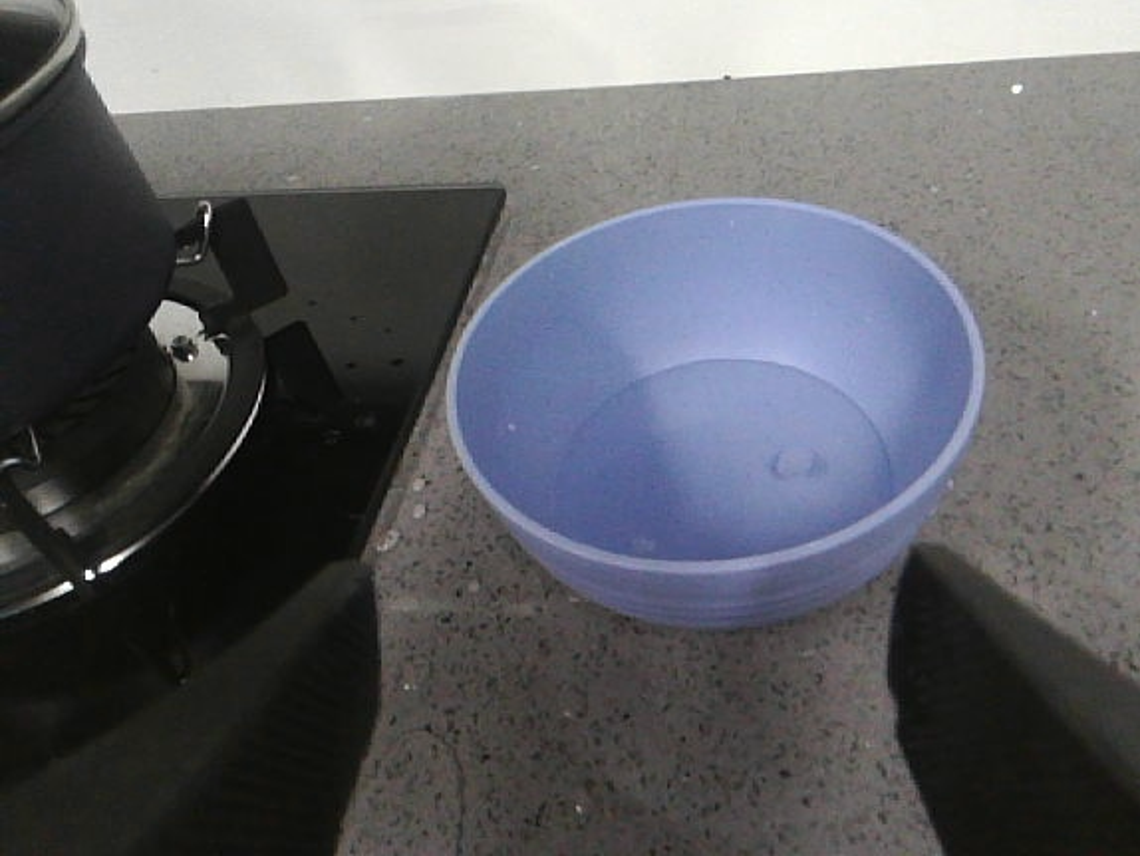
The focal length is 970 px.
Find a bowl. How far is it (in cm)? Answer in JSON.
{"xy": [717, 408], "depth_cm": 33.9}
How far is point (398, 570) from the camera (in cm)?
32.4
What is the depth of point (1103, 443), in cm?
32.2
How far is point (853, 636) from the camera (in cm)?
28.4
